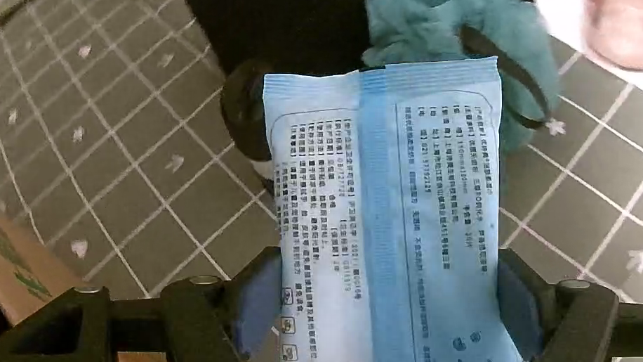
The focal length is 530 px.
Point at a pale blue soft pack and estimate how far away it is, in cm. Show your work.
Pixel: (383, 160)
Edge pixels: (281, 247), (498, 236)
Apparent size = sqrt((498 - 281)**2 + (247 - 236)**2) = 217 px
True size ~ 5.8 cm
Depth = focal length * true size / apparent size = 530 * 5.8 / 217 = 14.2 cm
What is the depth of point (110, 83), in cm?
40.0
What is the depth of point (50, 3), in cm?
48.8
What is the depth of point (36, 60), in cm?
43.6
